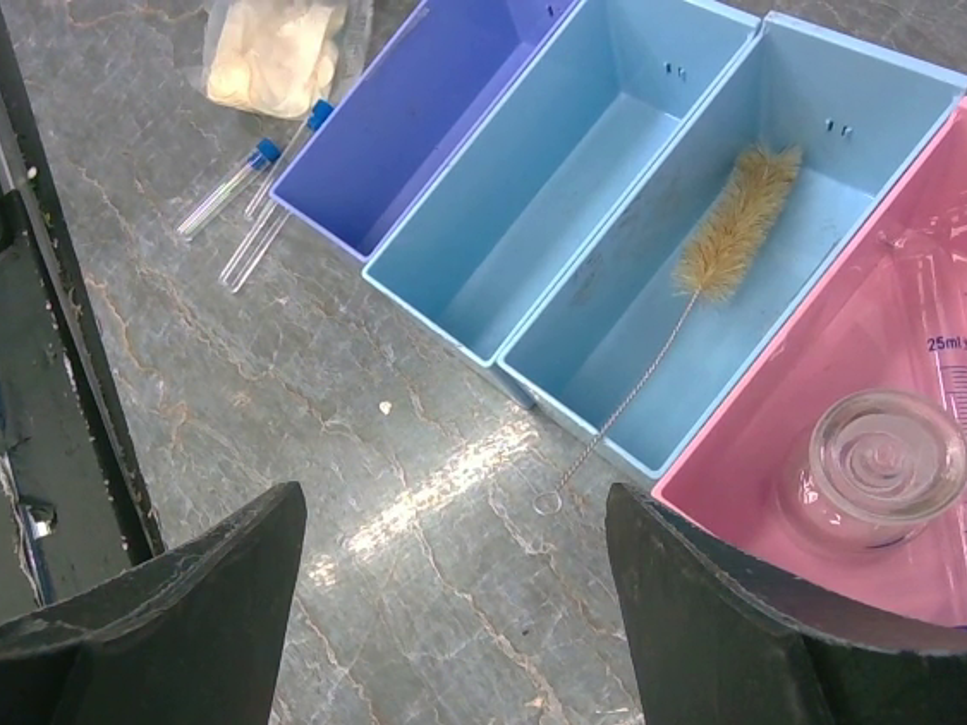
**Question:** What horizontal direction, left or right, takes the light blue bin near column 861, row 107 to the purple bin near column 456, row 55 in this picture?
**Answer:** Left

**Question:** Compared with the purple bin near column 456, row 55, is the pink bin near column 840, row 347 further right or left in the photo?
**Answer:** Right

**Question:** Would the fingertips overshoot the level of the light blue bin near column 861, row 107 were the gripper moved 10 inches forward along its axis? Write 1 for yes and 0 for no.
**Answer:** 1

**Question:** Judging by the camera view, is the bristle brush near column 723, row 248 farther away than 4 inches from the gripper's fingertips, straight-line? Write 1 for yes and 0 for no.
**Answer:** 1

